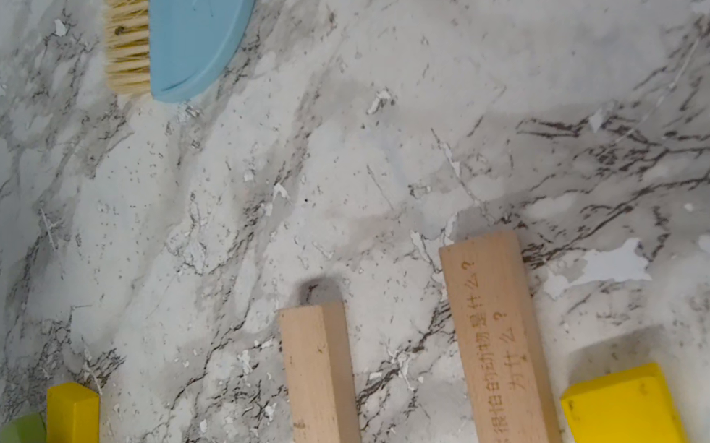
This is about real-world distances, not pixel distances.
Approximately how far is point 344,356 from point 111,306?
0.555 ft

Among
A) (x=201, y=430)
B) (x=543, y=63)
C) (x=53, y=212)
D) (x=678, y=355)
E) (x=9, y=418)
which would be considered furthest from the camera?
(x=9, y=418)

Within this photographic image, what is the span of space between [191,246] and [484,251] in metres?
0.164

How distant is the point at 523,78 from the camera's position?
164 millimetres

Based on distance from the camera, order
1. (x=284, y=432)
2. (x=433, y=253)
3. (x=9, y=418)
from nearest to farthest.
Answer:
(x=433, y=253) → (x=284, y=432) → (x=9, y=418)

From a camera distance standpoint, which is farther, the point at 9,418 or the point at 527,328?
the point at 9,418

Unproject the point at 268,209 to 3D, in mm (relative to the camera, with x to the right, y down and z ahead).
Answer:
(-37, -4, 232)

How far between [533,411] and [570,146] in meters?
0.082

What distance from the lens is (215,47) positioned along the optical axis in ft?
0.796

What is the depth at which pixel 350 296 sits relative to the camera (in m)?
0.206

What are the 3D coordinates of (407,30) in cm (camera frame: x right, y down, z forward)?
(2.1, -6.6, 19.0)

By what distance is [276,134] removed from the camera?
229 mm

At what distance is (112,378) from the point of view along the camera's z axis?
0.304 m

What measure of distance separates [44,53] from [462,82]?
28.2 centimetres

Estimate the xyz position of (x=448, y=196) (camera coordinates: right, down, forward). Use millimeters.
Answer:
(36, -8, 180)

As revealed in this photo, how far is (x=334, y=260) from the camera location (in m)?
0.211

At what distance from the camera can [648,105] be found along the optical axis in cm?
14.1

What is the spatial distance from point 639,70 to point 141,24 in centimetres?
23.3

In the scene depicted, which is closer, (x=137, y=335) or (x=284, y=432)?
(x=284, y=432)

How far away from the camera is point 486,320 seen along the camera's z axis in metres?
0.155

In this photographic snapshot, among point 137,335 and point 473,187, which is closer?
point 473,187

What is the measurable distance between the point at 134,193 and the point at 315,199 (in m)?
0.126

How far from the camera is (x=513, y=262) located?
153mm
